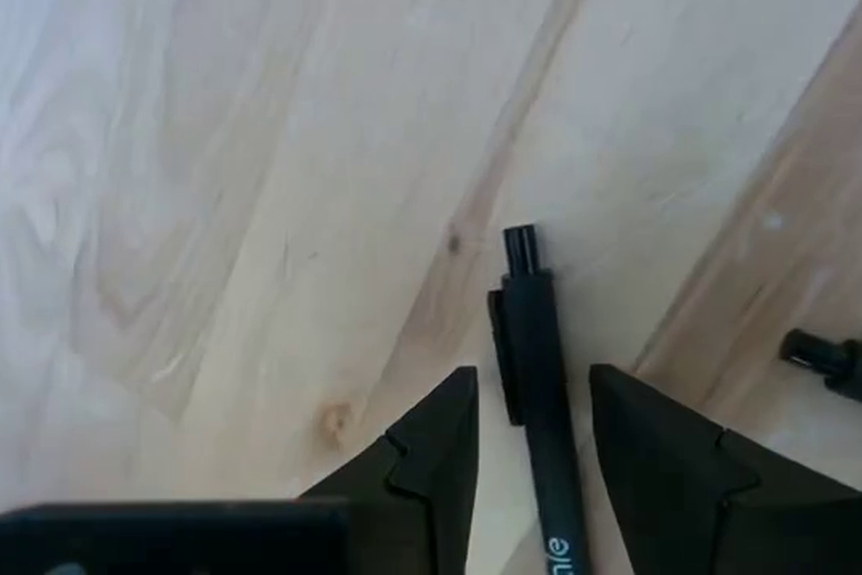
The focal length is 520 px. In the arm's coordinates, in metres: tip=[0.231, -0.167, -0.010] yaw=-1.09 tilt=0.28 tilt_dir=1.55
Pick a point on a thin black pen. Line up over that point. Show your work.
Thin black pen: at (535, 418)
Where the gripper would land: (531, 383)
Offset right in the picture: about 0.002 m
Offset up in the picture: about -0.008 m
Picture right, in the arm's axes = (cos(yaw), sin(yaw)) = (cos(-1.09), sin(-1.09)) = (0.462, -0.887)
Picture up, in the arm's axes = (-sin(yaw), cos(yaw)) = (0.887, 0.462)
Move = offset right * picture right + offset up * picture up = 0.002 * (0.462, -0.887) + (-0.008) * (0.887, 0.462) = (-0.006, -0.005) m
New position = tip + move = (0.231, -0.167) + (-0.006, -0.005) = (0.225, -0.172) m
Distance to move = sqrt((-0.006)^2 + (-0.005)^2) = 0.008 m
Lined up already (within 0.02 m)? 0.008 < 0.02, so yes
